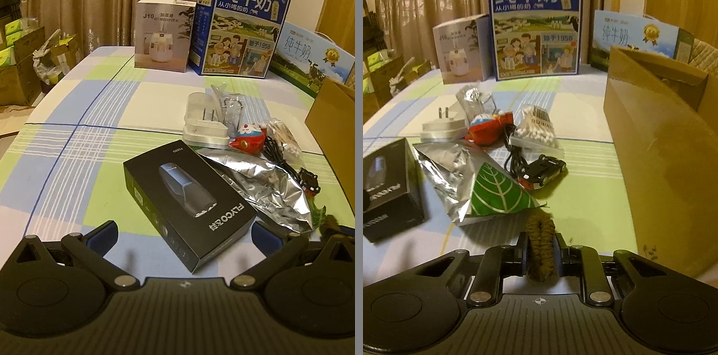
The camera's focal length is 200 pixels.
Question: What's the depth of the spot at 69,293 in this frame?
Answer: 0.050 meters

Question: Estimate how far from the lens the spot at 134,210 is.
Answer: 0.230 meters

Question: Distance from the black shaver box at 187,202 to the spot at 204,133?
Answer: 0.122 meters

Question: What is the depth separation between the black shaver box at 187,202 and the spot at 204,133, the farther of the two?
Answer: 0.084 meters

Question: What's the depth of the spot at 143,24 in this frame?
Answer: 0.380 meters

